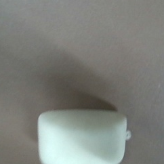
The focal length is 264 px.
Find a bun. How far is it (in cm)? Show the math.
Pixel: (83, 141)
Edge pixels: (38, 142), (125, 142)
Size in the image = 125 - 38 = 87 px
Actual size ≈ 6.2 cm
Distance from the camera = focal length × actual size / size in the image = 264 × 6.2 / 87 = 18.8 cm
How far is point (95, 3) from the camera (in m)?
0.18
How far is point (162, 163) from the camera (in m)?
0.22
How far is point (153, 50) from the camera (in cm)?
19.5
